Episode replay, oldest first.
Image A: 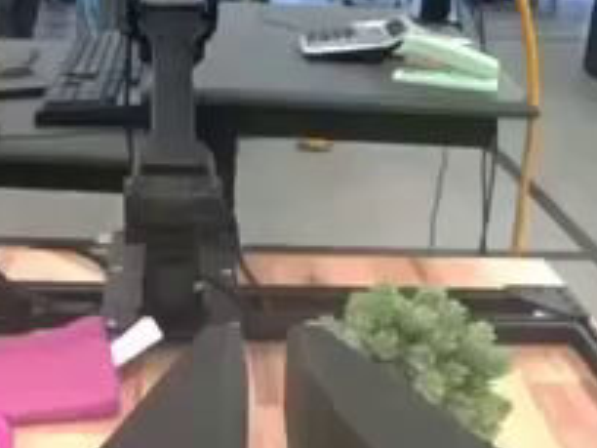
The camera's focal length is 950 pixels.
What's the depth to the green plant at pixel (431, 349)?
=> Roughly 24.2 inches from the viewpoint.
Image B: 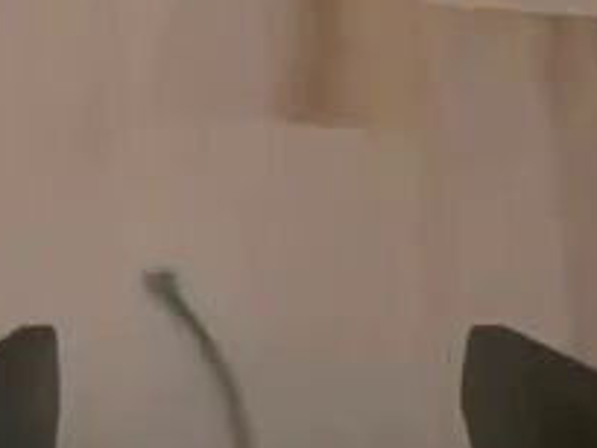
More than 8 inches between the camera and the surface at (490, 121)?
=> No
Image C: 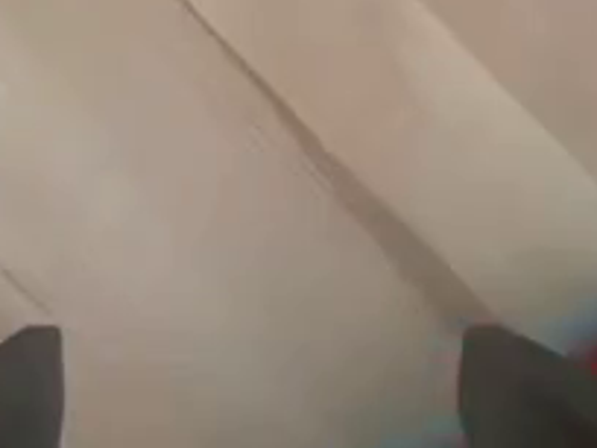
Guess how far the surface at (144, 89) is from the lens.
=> The camera is 9.1 inches from the surface at (144, 89).
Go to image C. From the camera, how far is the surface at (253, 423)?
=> 8.8 inches, roughly.
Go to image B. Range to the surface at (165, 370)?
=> About 5.3 inches.
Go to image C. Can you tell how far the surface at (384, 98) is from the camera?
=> 9.6 inches from the camera.
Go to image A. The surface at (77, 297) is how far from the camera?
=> 33.8 inches, roughly.
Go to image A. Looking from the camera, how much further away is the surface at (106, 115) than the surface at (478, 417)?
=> It's 21.8 inches deeper.
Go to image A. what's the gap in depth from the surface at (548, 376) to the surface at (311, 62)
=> Depth difference is 14.1 inches.
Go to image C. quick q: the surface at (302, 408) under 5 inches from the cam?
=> No
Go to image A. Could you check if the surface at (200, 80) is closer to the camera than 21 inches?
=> No
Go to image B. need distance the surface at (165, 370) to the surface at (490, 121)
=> The distance is about 2.7 inches.
